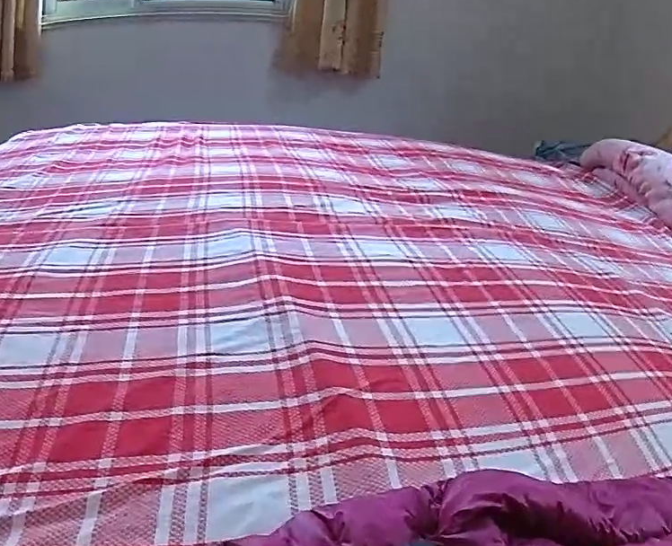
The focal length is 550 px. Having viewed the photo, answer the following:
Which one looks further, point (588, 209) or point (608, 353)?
point (588, 209)

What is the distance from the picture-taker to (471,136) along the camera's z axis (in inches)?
85.24

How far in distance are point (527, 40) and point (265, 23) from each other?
101.0cm

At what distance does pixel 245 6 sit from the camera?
6.279ft

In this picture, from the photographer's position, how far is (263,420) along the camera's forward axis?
32.2cm

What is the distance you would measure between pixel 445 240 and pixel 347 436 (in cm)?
40.5

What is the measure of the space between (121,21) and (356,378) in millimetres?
1972

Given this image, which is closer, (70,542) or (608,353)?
(70,542)

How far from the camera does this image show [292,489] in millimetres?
273

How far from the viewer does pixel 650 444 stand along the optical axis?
34.5 centimetres

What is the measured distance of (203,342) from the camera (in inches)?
15.57

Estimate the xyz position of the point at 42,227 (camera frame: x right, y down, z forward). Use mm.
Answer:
(-334, -69, 578)

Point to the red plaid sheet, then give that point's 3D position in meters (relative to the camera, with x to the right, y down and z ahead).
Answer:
[196,336], at (-0.104, 0.045, 0.402)

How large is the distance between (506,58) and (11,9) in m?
1.86

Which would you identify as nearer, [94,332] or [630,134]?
[94,332]

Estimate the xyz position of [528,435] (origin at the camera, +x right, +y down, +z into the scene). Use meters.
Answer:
(0.130, 0.104, 0.342)

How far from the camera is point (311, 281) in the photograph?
50.1cm

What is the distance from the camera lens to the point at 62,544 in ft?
0.71
